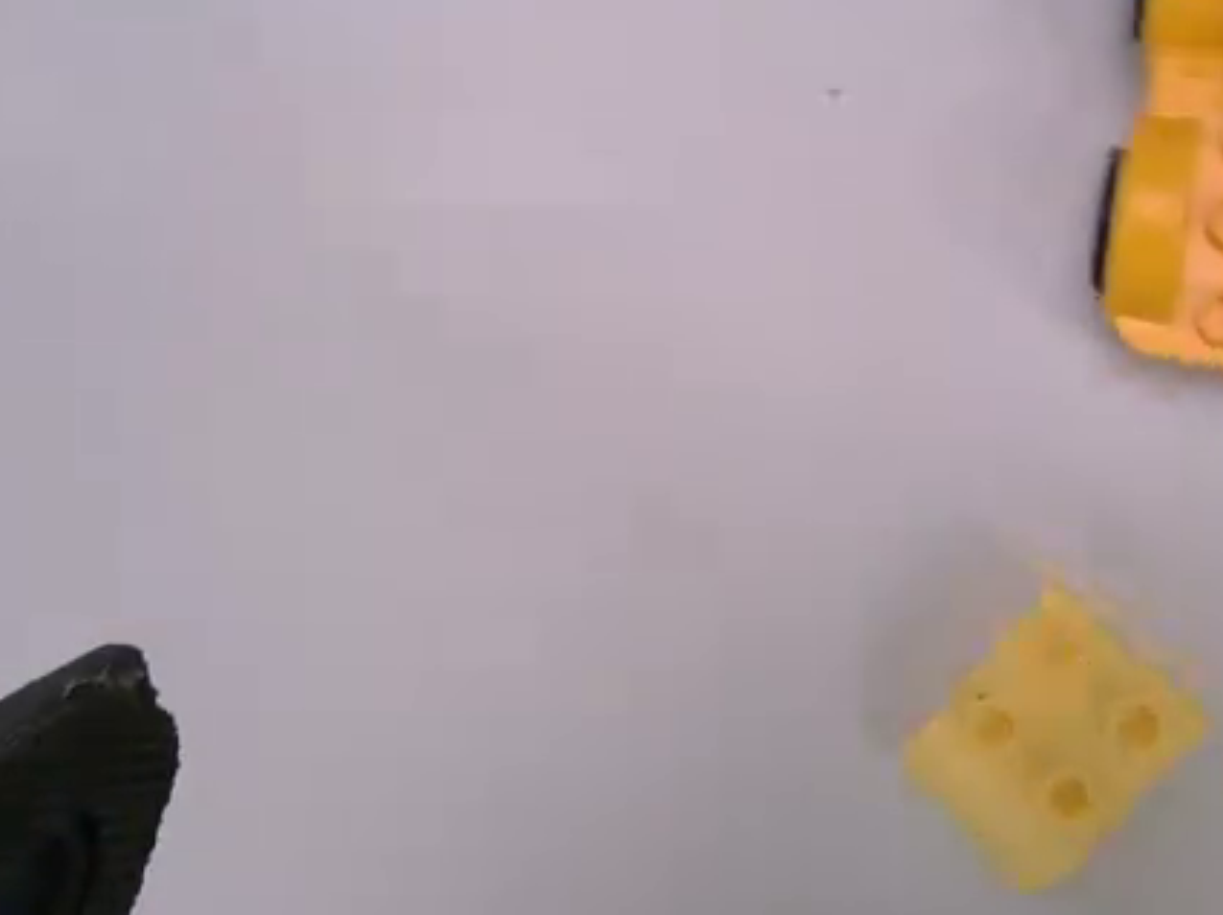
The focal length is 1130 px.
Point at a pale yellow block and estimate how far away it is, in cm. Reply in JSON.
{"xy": [1057, 735], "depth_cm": 18.7}
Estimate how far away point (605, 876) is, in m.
0.23
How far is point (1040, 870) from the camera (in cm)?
18.7
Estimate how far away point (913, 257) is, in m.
0.23
